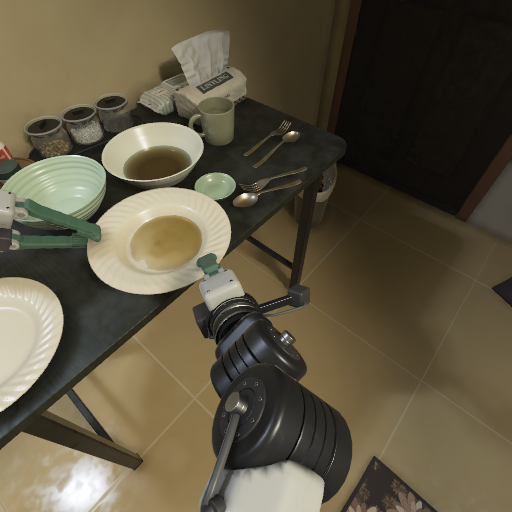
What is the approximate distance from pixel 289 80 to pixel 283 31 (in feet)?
0.76

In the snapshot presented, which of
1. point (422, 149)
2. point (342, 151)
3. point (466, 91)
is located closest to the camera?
point (342, 151)

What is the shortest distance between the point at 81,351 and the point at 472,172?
177.3 centimetres

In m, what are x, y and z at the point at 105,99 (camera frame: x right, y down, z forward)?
(-0.395, -0.411, 0.854)

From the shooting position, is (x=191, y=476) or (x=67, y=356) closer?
(x=67, y=356)

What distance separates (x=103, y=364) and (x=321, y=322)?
2.910 feet

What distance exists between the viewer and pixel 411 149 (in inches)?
66.41

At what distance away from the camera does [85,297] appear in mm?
583

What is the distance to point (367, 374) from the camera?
1240 millimetres

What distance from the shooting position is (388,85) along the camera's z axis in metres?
1.57

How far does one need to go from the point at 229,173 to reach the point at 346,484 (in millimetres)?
1015

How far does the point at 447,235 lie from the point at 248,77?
4.080 feet

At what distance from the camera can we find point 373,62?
155.4 cm

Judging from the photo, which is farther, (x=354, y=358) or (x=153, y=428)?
(x=354, y=358)

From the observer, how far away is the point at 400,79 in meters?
1.52

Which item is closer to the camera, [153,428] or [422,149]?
[153,428]

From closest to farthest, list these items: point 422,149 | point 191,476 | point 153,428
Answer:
point 191,476, point 153,428, point 422,149

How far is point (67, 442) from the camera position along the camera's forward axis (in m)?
0.66

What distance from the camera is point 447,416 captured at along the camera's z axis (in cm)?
115.0

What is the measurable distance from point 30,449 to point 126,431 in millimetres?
312

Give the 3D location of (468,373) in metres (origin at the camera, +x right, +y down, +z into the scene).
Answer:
(0.812, 0.449, 1.243)

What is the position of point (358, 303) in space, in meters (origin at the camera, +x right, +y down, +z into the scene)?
(0.451, 0.209, 1.431)

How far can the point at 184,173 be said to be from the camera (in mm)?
709
